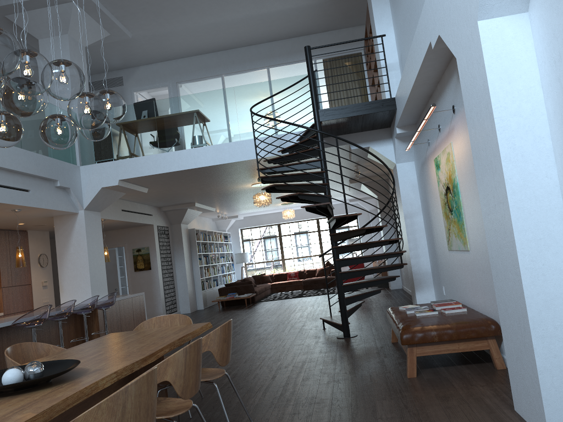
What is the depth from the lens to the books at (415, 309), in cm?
547.1
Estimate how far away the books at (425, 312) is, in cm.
520.2
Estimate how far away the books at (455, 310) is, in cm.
514.1
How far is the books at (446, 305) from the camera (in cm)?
546.9
